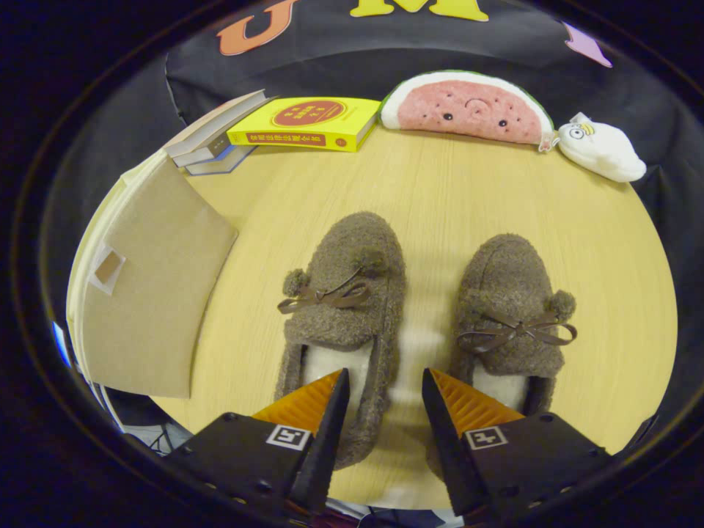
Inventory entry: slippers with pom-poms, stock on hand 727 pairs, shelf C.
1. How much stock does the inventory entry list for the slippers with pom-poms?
The entry lists 727 pairs in stock.
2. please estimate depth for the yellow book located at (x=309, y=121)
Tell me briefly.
The range from the camera to the yellow book located at (x=309, y=121) is 34 centimetres.
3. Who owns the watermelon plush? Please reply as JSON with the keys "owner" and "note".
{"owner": null, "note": "The photo can't show who owns the plush."}
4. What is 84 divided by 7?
It's 12.
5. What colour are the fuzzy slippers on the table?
The slippers are brown.
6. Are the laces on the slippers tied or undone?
The laces are tied in bows.
